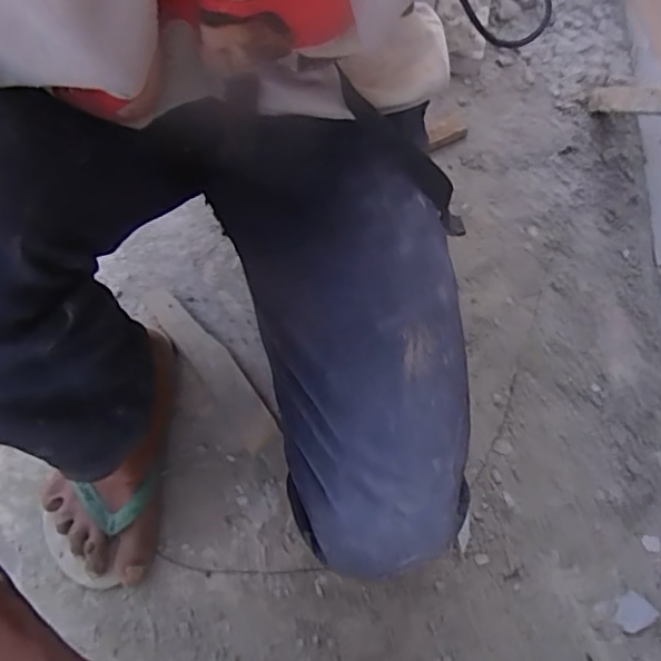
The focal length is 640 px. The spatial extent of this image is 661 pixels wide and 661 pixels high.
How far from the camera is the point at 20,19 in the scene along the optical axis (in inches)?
8.50

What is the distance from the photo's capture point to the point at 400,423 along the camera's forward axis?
447mm

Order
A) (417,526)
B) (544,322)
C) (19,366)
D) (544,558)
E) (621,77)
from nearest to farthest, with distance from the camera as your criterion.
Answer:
(19,366), (417,526), (544,558), (544,322), (621,77)

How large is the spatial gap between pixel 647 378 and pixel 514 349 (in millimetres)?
148

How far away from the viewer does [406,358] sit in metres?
0.453

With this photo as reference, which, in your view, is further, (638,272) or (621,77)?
(621,77)

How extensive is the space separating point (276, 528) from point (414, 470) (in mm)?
241

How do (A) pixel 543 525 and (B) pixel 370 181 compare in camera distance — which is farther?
(A) pixel 543 525

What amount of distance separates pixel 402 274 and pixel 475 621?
36.4 centimetres

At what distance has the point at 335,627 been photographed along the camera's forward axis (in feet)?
1.986

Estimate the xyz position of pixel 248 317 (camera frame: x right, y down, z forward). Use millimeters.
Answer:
(-92, -14, 719)

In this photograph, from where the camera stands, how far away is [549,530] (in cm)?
64.7

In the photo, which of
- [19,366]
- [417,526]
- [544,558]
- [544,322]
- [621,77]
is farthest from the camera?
[621,77]

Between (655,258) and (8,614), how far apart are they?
0.721 metres

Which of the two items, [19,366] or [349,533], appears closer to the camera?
[19,366]

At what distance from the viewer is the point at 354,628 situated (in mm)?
605

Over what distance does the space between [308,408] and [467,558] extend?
0.282 m

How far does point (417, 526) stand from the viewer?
0.441 m

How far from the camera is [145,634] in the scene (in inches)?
23.69

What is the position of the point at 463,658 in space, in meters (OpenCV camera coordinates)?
(0.125, 0.307, 0.600)

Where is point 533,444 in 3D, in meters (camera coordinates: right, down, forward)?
(0.216, 0.121, 0.681)

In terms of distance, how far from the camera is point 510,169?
2.695 feet

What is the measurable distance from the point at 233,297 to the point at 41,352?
44.2cm
